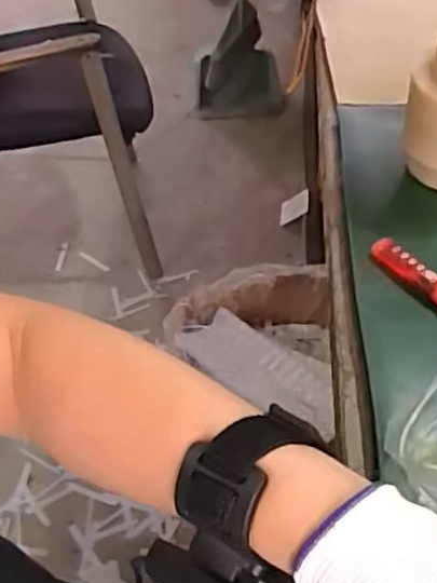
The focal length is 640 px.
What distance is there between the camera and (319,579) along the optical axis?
20.2 centimetres

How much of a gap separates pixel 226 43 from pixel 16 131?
1.220 m

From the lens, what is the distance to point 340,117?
2.560 feet

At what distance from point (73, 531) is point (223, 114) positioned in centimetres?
161.1

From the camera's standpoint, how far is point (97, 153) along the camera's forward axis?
222.1 centimetres

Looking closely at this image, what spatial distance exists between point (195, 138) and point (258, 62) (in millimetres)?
446

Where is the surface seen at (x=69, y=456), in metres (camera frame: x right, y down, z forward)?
(-0.069, 0.076, 0.285)

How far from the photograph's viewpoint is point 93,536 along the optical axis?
1200 millimetres

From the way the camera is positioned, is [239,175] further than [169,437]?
Yes

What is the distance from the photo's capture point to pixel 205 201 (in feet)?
6.472

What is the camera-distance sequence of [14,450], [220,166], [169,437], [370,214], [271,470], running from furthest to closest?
[220,166]
[14,450]
[370,214]
[169,437]
[271,470]

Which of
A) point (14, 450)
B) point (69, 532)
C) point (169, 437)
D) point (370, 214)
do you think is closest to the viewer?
point (169, 437)

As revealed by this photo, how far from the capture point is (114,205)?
2246mm

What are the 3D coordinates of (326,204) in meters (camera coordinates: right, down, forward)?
(0.101, -0.081, 0.650)

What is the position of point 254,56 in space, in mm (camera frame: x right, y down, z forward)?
(113, -833, 2454)

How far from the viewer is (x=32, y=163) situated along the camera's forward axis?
2.204 m

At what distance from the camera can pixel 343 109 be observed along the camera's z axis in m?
0.779

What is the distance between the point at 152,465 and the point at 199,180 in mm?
1827

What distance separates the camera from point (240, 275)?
53.92 inches

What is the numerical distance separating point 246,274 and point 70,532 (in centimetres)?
63.7

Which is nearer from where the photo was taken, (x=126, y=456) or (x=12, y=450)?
(x=126, y=456)

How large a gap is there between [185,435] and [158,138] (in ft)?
6.849
